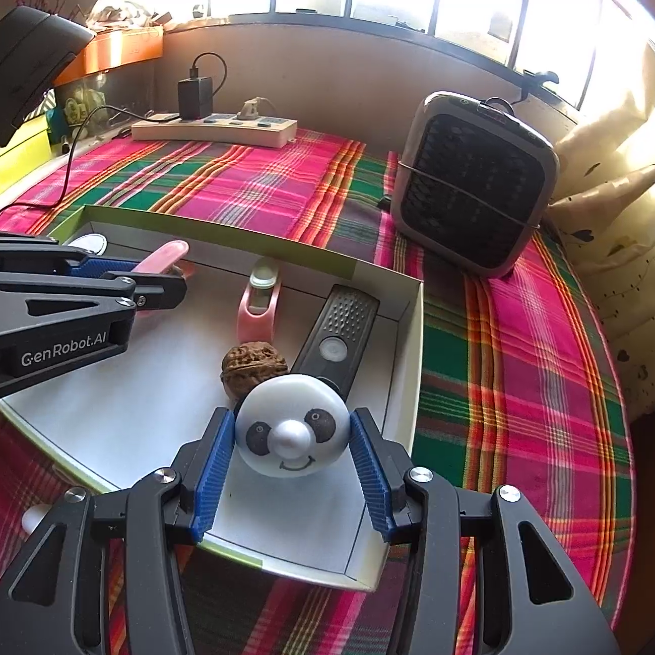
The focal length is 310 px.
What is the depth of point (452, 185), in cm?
17.8
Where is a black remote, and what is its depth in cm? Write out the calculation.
Position in the image: (331, 353)
Edges: (314, 326), (363, 351)
Size in the image = sqrt((363 - 314)^2 + (351 - 326)^2) = 55 px
Actual size: about 2.6 cm
Depth = focal length * actual size / size in the image = 310 * 2.6 / 55 = 14.7 cm
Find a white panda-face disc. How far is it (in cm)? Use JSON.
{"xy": [291, 426], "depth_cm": 10.6}
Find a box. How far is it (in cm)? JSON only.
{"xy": [115, 419], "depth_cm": 13.0}
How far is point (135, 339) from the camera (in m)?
0.157
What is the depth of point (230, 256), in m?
0.181
